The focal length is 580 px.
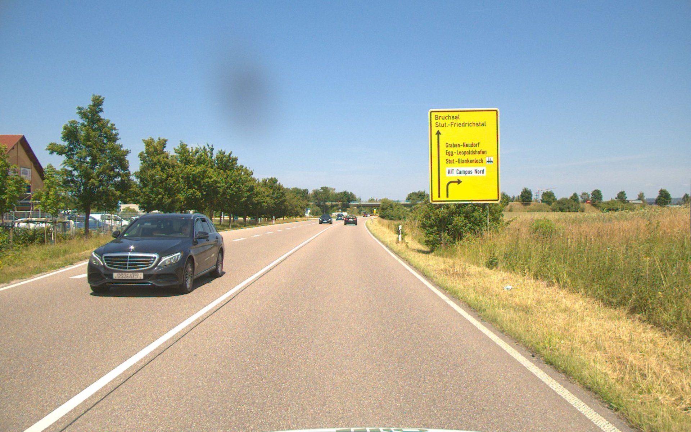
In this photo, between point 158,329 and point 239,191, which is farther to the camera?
point 239,191

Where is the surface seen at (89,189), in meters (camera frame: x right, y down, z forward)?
(-15.78, -1.33, 35.01)

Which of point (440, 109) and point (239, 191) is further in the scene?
point (239, 191)

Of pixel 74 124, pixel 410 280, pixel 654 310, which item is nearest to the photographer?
pixel 654 310

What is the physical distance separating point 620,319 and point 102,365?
6784 mm

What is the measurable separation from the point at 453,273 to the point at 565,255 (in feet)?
9.15

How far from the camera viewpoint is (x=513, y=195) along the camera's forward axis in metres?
22.8

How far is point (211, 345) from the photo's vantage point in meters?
6.74

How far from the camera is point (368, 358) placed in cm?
619

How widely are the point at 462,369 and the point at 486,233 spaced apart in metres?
12.9

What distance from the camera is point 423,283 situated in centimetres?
1312

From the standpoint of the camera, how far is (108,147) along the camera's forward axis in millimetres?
34323

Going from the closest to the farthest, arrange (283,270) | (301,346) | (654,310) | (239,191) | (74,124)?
(301,346), (654,310), (283,270), (74,124), (239,191)

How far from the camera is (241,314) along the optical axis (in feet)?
28.7

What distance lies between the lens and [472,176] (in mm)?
22822

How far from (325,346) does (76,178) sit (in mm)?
31475

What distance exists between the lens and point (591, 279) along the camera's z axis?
10524 mm

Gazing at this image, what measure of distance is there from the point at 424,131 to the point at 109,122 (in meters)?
21.4

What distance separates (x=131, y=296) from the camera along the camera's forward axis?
10458mm

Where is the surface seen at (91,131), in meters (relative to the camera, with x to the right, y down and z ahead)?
(-15.39, -4.55, 34.44)

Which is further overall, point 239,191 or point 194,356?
point 239,191

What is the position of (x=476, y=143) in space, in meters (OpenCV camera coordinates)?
(4.93, -2.58, 22.80)

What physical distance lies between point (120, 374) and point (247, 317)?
3103mm
